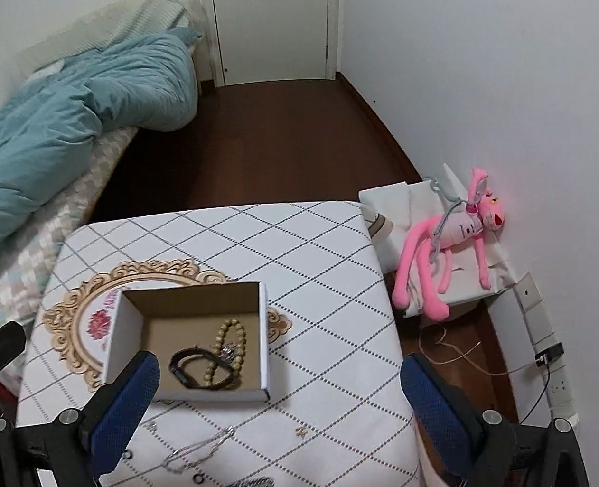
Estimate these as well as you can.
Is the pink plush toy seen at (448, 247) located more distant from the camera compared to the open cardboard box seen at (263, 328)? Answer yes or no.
yes

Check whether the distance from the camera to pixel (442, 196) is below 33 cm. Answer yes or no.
no

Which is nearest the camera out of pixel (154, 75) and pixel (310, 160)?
Pixel (154, 75) is in front.

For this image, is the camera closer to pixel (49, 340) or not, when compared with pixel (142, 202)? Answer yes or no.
yes

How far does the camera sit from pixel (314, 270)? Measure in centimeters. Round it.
Somewhere near 41 cm.

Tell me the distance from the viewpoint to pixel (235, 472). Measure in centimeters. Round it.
The depth is 24 cm.

